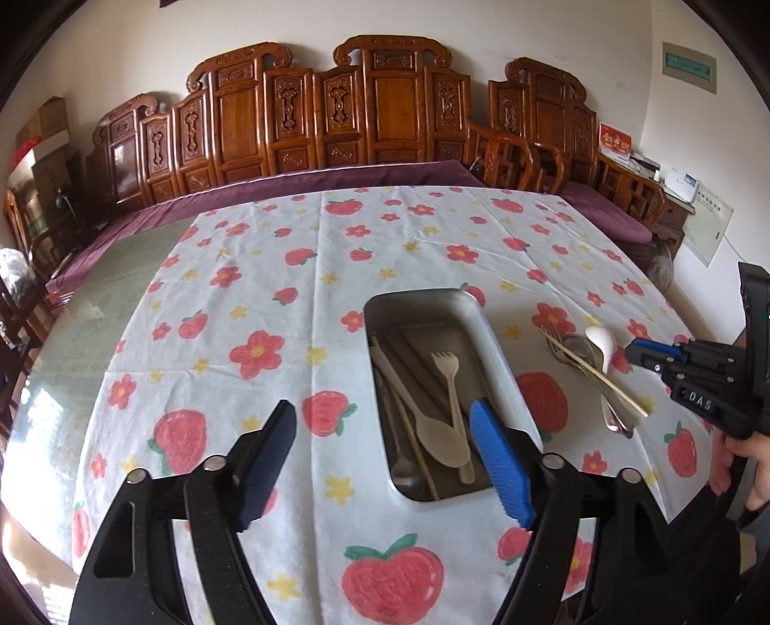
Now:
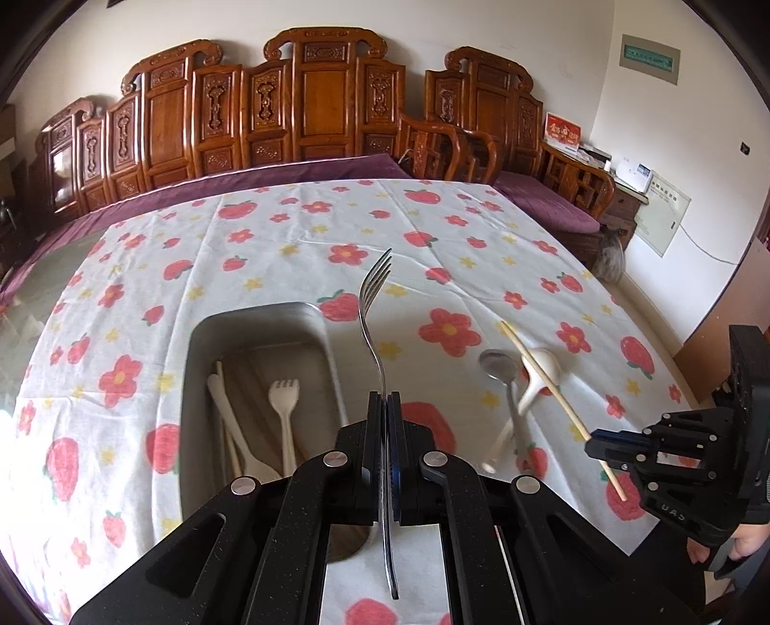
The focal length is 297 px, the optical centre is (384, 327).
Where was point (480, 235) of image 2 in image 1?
[562, 243]
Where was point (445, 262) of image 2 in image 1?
[540, 265]
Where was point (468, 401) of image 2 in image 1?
[572, 373]
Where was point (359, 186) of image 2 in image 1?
[452, 193]
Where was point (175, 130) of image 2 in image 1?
[248, 128]
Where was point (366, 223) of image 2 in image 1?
[470, 228]
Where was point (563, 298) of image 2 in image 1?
[630, 300]
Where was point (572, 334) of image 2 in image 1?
[638, 329]
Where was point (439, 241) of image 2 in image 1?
[531, 247]
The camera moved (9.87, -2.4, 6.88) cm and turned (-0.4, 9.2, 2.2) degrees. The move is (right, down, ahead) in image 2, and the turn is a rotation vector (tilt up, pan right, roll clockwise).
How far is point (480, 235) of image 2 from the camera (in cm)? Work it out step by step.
Match in image 1: (562, 243)
Lens distortion: too large to triangulate
Estimated depth ≈ 49.0 cm
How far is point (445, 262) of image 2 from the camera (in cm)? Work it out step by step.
Match in image 1: (540, 265)
Lens distortion: too large to triangulate
Estimated depth ≈ 41.8 cm
